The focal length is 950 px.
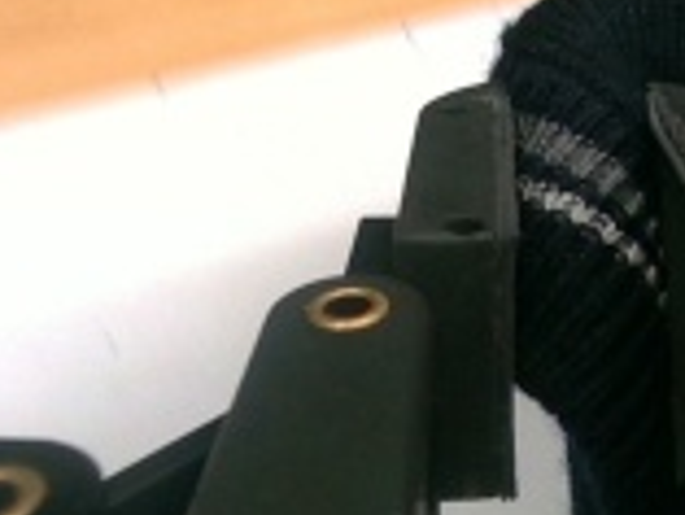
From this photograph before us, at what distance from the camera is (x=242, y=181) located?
0.917 feet

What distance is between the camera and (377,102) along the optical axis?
0.293 m

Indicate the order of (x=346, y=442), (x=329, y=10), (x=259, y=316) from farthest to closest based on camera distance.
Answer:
(x=329, y=10) > (x=259, y=316) > (x=346, y=442)

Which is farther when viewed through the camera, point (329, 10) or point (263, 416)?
point (329, 10)

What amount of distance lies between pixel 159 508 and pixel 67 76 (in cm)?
27.7

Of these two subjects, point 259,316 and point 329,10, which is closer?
point 259,316

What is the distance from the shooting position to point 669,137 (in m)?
0.099

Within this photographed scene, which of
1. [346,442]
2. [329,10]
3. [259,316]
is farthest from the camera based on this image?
[329,10]

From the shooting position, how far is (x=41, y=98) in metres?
0.324

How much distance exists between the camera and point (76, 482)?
68 mm

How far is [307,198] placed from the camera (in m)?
0.274

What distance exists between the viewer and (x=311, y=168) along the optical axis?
0.281 meters

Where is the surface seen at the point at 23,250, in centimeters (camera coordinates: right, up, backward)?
(-8.2, 0.2, -27.1)

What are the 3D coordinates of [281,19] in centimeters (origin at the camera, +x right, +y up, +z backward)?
(-2.0, 8.4, -34.2)

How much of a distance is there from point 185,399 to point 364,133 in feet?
0.312

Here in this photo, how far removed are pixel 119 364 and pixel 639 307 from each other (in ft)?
0.574

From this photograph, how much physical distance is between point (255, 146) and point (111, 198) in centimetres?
4.2

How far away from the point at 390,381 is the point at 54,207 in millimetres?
224

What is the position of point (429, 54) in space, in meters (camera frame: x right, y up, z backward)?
(0.029, 0.066, -0.305)

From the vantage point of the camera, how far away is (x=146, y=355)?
0.821 feet

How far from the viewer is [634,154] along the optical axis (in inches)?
4.11

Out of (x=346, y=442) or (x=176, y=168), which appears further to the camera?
(x=176, y=168)

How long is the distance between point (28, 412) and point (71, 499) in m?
0.188
